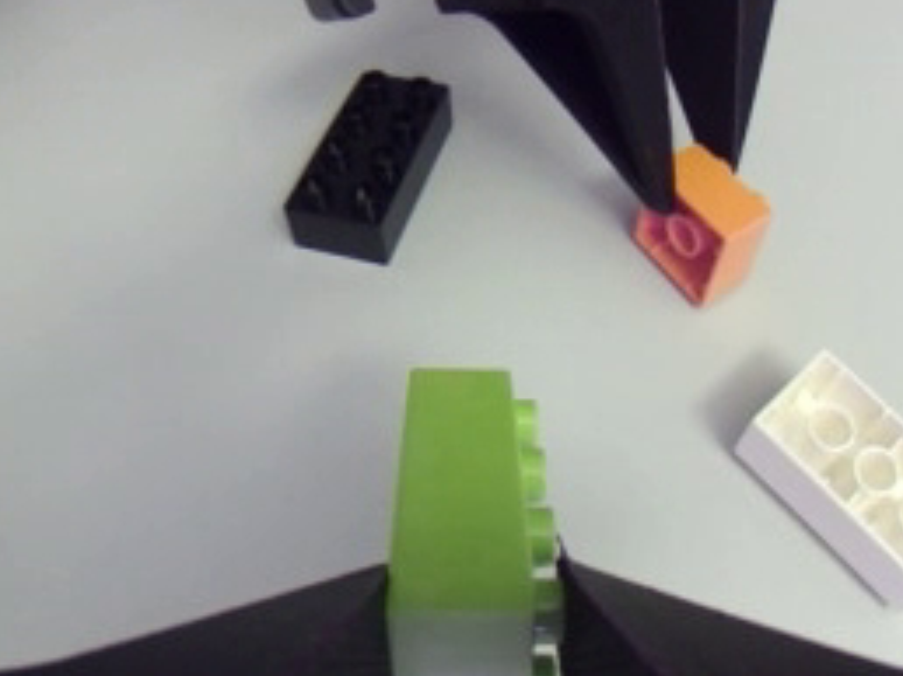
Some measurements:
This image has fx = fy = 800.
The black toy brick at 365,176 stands 23 mm high.
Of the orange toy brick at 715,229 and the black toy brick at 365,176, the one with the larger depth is the black toy brick.
